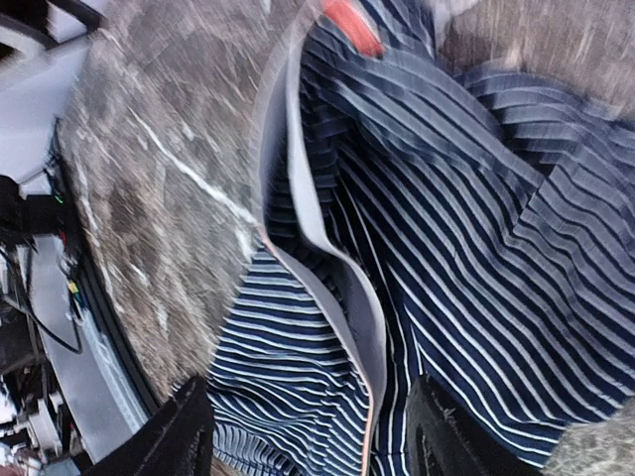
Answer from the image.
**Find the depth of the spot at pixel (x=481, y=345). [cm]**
approximately 12.3cm

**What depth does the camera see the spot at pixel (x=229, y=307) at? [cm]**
approximately 21.2cm

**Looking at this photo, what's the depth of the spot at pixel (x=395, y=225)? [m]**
approximately 0.144m

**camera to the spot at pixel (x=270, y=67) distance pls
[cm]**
approximately 18.2cm

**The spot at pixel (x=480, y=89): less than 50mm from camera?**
no

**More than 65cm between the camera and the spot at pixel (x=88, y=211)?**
no

